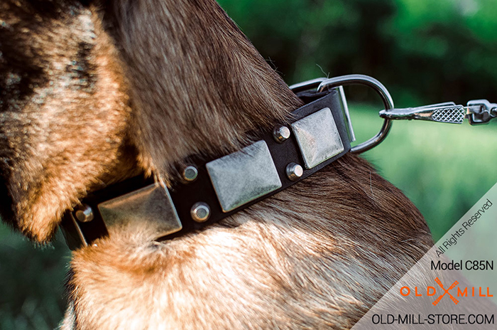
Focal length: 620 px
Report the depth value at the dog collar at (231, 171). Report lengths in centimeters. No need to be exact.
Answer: About 34 centimeters.
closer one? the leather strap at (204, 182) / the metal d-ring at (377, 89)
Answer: The leather strap.
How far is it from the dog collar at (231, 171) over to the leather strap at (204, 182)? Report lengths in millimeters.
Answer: About 16 millimeters.
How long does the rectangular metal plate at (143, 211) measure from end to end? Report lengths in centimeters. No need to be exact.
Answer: About 4 centimeters.
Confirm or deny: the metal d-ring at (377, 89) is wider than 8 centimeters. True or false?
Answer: False.
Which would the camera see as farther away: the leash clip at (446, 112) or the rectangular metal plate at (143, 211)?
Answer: The leash clip.
